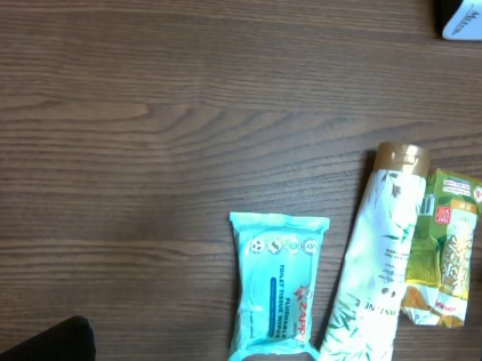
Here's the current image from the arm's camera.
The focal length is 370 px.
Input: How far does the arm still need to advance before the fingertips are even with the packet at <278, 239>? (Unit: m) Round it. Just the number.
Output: 0.20
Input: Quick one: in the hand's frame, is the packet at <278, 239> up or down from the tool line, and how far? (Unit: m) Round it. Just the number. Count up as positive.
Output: -0.09
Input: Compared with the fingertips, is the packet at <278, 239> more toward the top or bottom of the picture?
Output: top
